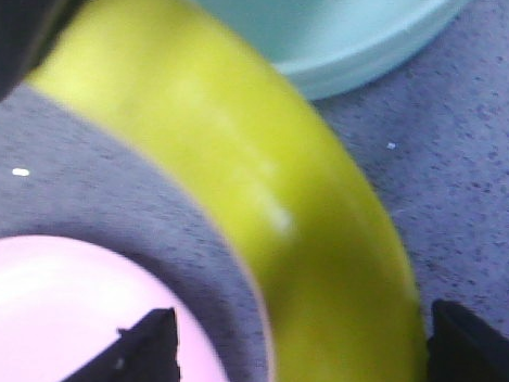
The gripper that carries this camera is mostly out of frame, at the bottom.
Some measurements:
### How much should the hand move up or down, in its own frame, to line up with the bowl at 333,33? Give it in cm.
6.4 centimetres up

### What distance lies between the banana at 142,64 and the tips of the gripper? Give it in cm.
6.9 centimetres

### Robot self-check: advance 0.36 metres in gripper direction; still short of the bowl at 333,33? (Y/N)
N

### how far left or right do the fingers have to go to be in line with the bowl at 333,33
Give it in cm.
1.9 centimetres to the right

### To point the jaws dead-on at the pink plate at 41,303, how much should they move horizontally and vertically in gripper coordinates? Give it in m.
0.120 metres to the left, then 0.056 metres down

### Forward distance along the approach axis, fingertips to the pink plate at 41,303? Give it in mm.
130 millimetres

